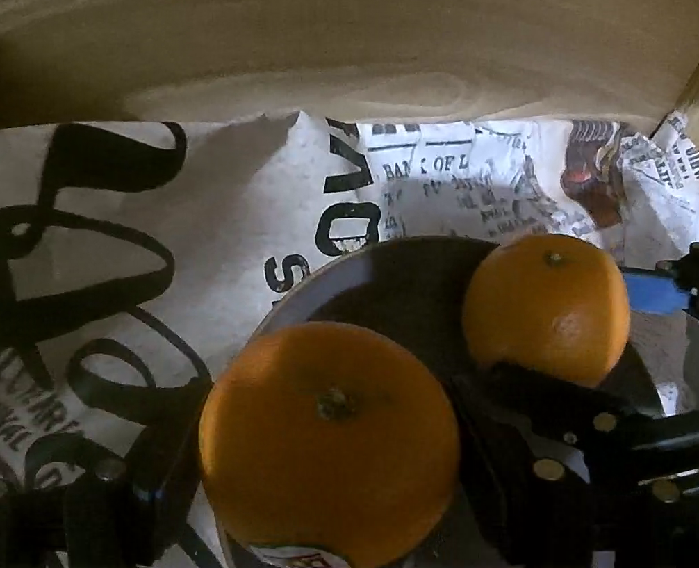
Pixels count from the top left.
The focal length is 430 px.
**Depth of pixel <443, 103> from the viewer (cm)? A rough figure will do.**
Roughly 22 cm.

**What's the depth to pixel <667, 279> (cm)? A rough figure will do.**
Roughly 14 cm.

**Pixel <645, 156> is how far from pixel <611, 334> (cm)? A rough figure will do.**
Roughly 30 cm.

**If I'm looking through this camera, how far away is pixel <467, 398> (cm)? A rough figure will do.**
Roughly 10 cm.

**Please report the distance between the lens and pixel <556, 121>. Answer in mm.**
Roughly 264 mm.

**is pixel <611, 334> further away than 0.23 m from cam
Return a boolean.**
False

